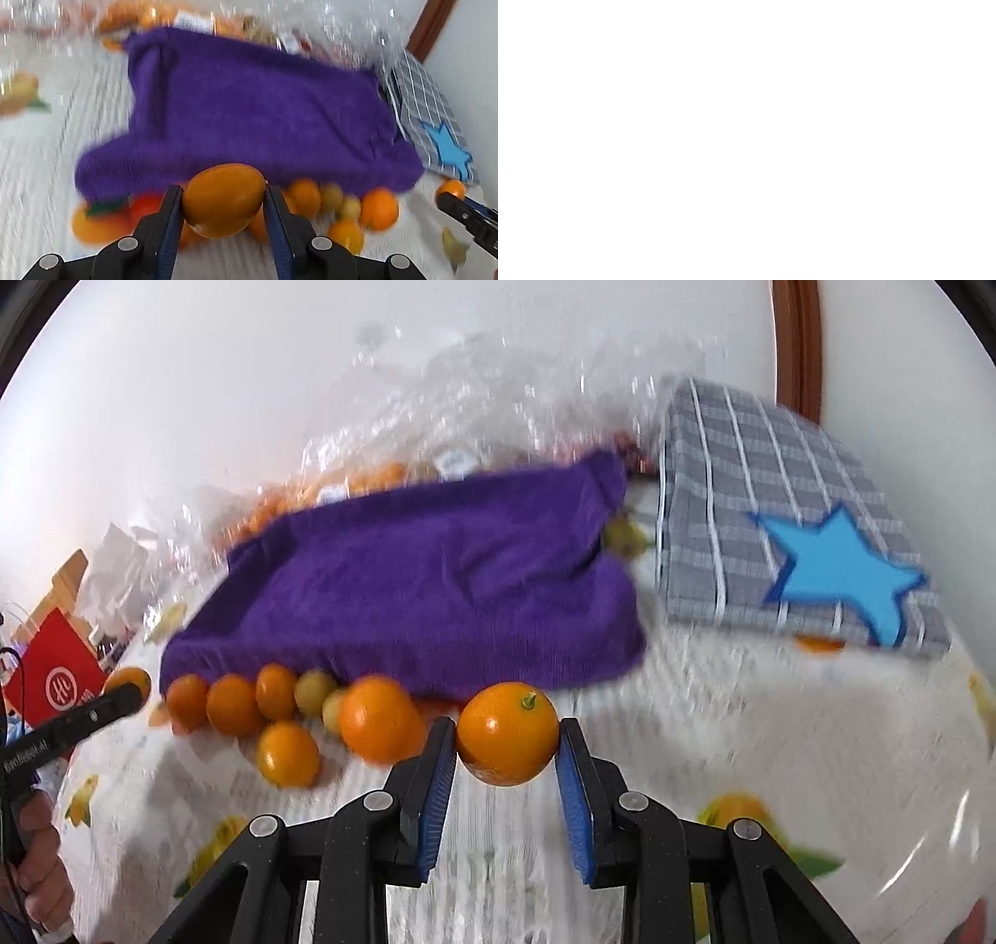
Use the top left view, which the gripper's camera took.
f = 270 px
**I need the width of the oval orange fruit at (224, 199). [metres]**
Around 0.034 m across.

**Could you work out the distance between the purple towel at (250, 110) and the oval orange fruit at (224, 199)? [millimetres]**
Estimated: 198 mm.

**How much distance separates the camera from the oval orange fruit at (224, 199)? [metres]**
It's roughly 0.105 m from the lens.

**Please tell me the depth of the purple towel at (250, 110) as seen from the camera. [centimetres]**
About 29.6 cm from the camera.

